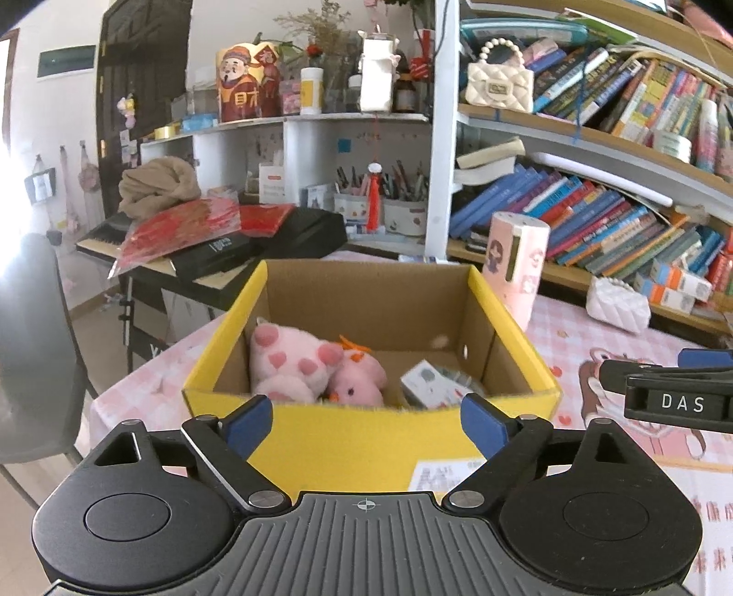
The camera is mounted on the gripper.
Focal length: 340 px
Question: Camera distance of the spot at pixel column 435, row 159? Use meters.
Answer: I'd estimate 0.583 meters.

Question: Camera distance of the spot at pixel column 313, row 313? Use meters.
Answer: I'd estimate 0.395 meters.

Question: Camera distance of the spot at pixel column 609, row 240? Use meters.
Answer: I'd estimate 0.565 meters.

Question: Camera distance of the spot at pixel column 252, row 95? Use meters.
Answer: I'd estimate 0.742 meters.

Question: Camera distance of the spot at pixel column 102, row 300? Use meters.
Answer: I'd estimate 1.989 meters.

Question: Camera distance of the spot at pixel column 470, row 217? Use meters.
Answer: I'd estimate 0.688 meters.

